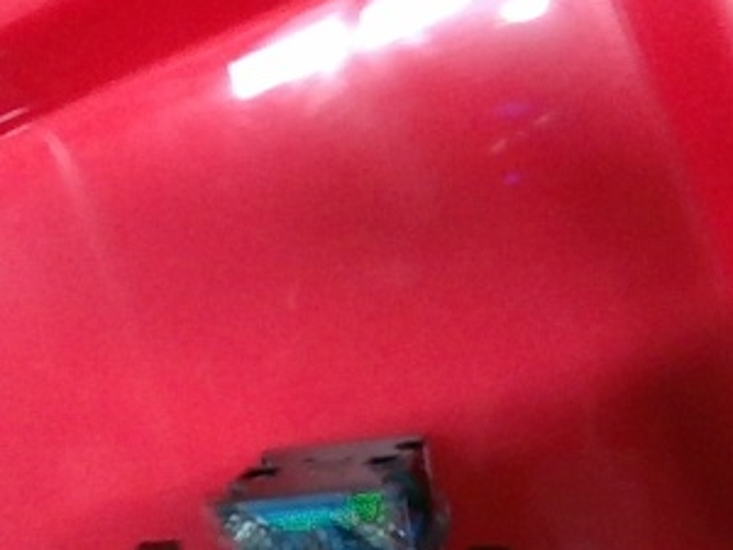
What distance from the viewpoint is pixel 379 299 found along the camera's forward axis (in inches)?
6.70

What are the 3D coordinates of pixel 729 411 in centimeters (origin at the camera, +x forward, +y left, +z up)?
(16.4, -6.3, -2.4)

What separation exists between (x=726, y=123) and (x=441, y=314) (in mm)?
60

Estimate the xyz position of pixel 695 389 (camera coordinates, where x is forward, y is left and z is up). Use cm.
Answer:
(16.4, -5.7, -2.0)

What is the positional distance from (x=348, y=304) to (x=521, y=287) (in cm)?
3.1

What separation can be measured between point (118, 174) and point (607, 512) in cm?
10.8

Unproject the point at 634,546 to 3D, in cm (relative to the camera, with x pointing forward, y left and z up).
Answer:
(17.4, -4.9, -4.9)

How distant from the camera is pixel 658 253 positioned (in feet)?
0.523

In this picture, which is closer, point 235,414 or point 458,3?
point 458,3

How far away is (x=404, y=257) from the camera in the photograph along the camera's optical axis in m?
0.168

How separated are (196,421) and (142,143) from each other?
54mm

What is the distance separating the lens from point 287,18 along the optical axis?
16.0cm

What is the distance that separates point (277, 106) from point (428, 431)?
0.065 m

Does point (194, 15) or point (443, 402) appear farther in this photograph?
point (443, 402)

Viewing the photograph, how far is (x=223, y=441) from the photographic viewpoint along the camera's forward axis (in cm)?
18.3

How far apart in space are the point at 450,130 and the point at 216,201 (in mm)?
44

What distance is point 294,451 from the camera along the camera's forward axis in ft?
0.590

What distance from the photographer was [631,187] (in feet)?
0.516

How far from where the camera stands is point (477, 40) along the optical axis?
156 mm

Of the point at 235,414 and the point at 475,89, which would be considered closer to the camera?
the point at 475,89

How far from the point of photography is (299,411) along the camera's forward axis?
7.04 inches
